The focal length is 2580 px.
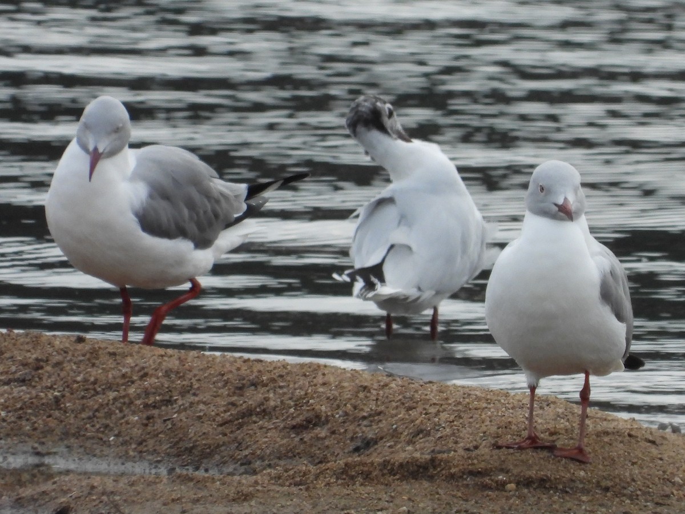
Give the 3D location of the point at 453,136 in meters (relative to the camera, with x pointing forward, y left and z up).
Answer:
(26.95, -1.16, 1.25)

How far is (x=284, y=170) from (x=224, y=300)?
6.61 m

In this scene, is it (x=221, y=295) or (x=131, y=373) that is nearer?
(x=131, y=373)

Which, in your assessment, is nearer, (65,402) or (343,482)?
(343,482)

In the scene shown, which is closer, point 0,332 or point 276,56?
point 0,332

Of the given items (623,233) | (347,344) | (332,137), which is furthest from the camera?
(332,137)

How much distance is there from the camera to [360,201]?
2259 centimetres

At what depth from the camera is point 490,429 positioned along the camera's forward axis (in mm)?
10281

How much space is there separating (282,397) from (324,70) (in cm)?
2239

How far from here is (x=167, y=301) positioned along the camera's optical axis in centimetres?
1798

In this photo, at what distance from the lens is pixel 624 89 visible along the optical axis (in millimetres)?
31891

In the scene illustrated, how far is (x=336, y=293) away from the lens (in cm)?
1823

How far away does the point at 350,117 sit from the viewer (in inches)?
706

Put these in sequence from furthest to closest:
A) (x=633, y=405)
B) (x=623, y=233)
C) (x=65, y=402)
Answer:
(x=623, y=233) > (x=633, y=405) > (x=65, y=402)

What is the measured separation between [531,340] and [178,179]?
583cm

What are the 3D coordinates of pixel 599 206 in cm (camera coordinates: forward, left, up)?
(2214, -220, 43)

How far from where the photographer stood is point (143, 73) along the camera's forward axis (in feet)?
106

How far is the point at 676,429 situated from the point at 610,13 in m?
31.2

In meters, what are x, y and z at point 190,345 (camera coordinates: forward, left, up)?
(15.42, 0.90, -0.53)

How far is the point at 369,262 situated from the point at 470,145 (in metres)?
10.0

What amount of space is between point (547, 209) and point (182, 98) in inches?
822

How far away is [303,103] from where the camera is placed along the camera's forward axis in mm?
29797

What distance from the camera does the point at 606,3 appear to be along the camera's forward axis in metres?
44.7
